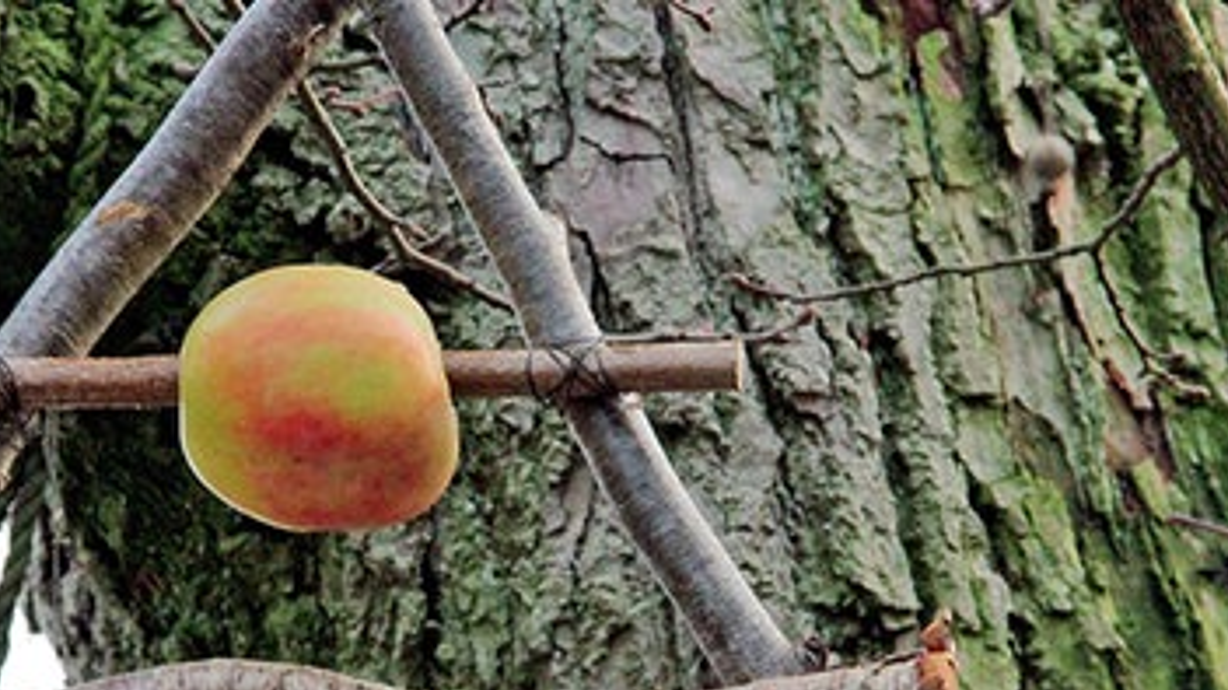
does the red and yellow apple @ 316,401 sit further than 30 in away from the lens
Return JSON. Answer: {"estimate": true}
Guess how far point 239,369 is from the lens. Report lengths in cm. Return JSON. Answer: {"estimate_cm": 113}
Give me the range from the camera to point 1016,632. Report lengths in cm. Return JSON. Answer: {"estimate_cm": 147}
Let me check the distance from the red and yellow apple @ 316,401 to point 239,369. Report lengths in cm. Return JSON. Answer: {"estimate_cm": 2}
